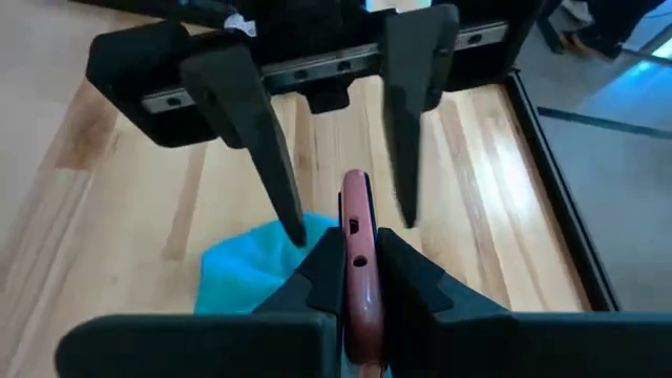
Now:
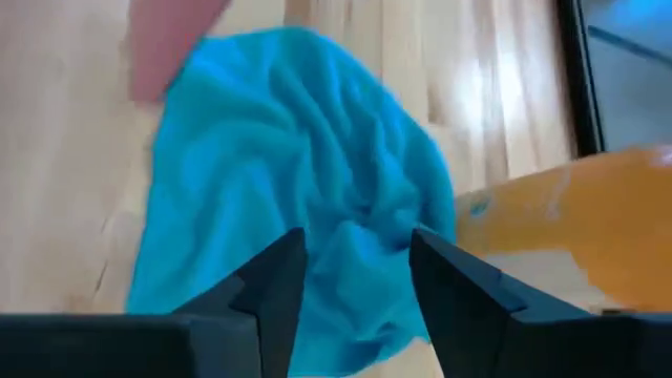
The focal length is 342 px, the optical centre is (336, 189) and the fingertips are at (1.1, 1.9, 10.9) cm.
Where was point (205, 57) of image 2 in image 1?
[221, 254]
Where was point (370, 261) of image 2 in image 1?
out of view
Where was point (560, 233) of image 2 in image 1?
out of view
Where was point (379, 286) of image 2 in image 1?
out of view
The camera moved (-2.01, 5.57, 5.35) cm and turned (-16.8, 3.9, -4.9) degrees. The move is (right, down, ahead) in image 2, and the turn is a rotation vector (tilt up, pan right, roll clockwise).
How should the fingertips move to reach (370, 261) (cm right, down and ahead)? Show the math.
In image 1: out of view, so can't triangulate
Depth by eye ≈ 21.1 cm
Right of the camera = (x − centre x) × depth ÷ focal length = (370 − 336) × 21.1 ÷ 342 = 2.1 cm
Down from the camera = (y − centre y) × depth ÷ focal length = (261 − 189) × 21.1 ÷ 342 = 4.4 cm
Offset = (right, down, depth) − fingertips = (2.1, 4.4, 21.1) − (1.1, 1.9, 10.9) = (1.0, 2.5, 10.2) cm
Between the fingers? no
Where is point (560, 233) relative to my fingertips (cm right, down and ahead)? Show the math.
In image 1: out of view, so can't triangulate
Depth by eye ≈ 18.2 cm
Right of the camera = (x − centre x) × depth ÷ focal length = (560 − 336) × 18.2 ÷ 342 = 11.9 cm
Down from the camera = (y − centre y) × depth ÷ focal length = (233 − 189) × 18.2 ÷ 342 = 2.3 cm
Offset = (right, down, depth) − fingertips = (11.9, 2.3, 18.2) − (1.1, 1.9, 10.9) = (10.8, 0.4, 7.3) cm
Between the fingers? no
